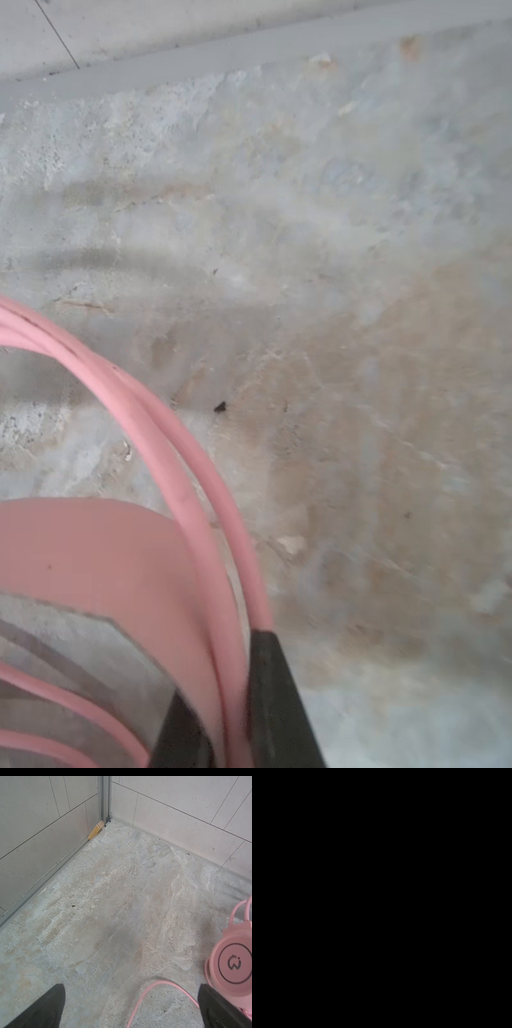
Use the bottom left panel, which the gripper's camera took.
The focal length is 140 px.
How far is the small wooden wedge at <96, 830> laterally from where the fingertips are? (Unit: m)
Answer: left 0.095 m
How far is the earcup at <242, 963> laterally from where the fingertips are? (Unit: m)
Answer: right 0.145 m
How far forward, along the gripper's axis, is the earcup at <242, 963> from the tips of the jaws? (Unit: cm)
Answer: about 7.0 cm
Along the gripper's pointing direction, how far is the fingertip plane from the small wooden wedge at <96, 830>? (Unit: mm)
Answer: about 402 mm
